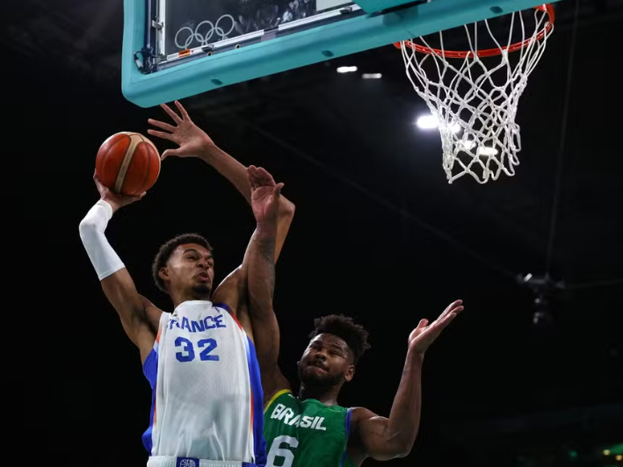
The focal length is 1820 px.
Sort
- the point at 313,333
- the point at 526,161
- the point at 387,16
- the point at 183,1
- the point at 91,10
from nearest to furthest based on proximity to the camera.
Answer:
the point at 387,16 → the point at 183,1 → the point at 313,333 → the point at 91,10 → the point at 526,161

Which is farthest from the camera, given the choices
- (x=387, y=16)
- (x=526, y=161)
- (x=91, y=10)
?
(x=526, y=161)

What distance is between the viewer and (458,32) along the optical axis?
13615mm

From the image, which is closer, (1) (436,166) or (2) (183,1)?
(2) (183,1)

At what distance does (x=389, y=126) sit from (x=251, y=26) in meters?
10.5

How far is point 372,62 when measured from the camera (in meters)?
15.6

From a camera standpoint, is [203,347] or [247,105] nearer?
[203,347]

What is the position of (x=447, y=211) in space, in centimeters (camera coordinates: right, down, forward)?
(142, -22, 1894)

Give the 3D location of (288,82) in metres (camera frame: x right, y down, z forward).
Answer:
(-0.20, -1.30, 15.74)

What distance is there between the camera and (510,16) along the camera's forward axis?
10.5 m

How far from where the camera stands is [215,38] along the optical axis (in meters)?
6.88

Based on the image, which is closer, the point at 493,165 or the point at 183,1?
the point at 183,1

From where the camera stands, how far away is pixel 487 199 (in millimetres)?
18681

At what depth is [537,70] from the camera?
602 inches

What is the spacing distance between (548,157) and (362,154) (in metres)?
1.82

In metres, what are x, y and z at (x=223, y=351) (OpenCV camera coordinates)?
(-0.30, 0.40, 6.21)

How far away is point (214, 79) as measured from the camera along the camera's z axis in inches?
267

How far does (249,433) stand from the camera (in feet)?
20.2

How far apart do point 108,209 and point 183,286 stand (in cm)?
40

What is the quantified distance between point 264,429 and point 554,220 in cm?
1156

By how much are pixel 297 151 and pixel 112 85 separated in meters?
2.58

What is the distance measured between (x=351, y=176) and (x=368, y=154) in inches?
17.6

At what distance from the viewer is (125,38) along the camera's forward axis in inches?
286
